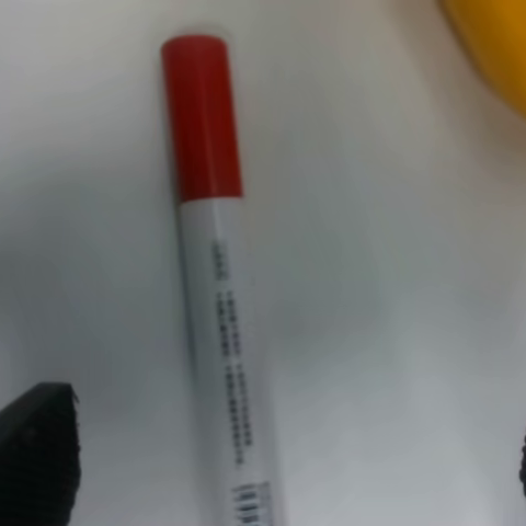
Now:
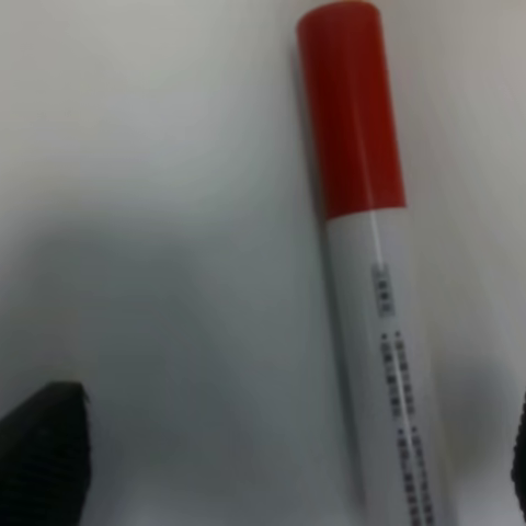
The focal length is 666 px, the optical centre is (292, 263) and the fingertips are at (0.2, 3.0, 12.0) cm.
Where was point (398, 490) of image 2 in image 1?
[224, 412]
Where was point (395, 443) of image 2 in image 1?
[223, 376]
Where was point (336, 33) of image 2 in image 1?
[192, 61]
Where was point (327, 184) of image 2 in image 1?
[181, 175]
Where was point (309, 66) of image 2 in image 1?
[170, 82]
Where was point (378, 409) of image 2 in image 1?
[212, 350]
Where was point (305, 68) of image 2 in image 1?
[167, 83]
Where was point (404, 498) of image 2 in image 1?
[229, 417]
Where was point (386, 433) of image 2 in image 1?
[217, 369]
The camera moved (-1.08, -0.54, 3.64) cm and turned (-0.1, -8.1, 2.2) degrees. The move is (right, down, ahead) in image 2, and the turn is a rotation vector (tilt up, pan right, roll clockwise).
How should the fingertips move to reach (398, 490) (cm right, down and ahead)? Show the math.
In image 1: (224, 412)
Lens distortion: small
Corrected for the turn = (224, 412) rotated by (0.1, 8.1, -2.2) degrees = (324, 411)
Shift in y = 411 − 490 = -79 px
Pixels from centre = 411 − 263 = 148 px
Depth = (focal length × move down − pixels from centre × move ahead) ÷ shift = (666 × (-0.54) − 148 × 3.64) ÷ (-79) = (-359.64 − 538.72) ÷ (-79) = -898.36 ÷ (-79) = 11.4 cm
Right of the camera = (x − centre x) × depth ÷ focal length = (398 − 292) × 11.4 ÷ 666 = 1.8 cm
Down from the camera = (y − centre y) × depth ÷ focal length = (490 − 263) × 11.4 ÷ 666 = 3.9 cm
Offset = (right, down, depth) − fingertips = (1.8, 3.9, 11.4) − (0.2, 3.0, 12.0) = (1.6, 0.9, -0.6) cm
Would closing now pinch that exact spot? yes
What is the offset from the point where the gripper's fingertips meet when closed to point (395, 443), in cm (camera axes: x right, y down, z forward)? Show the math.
In image 1: (223, 376)
Lens distortion: small
Corrected for the turn = (223, 376) rotated by (0.1, 8.1, -2.2) degrees = (322, 375)
Shift in x = 322 − 395 = -73 px
Pixels from centre = 322 − 292 = 30 px
Depth = (focal length × move right − pixels from centre × move ahead) ÷ shift = (666 × (-1.08) − 30 × 3.64) ÷ (-73) = (-719.28 − 109.2) ÷ (-73) = -828.48 ÷ (-73) = 11.3 cm
Right of the camera = (x − centre x) × depth ÷ focal length = (395 − 292) × 11.3 ÷ 666 = 1.7 cm
Down from the camera = (y − centre y) × depth ÷ focal length = (443 − 263) × 11.3 ÷ 666 = 3.1 cm
Offset = (right, down, depth) − fingertips = (1.7, 3.1, 11.3) − (0.2, 3.0, 12.0) = (1.5, 0.1, -0.7) cm
Would closing now pinch that exact spot? yes
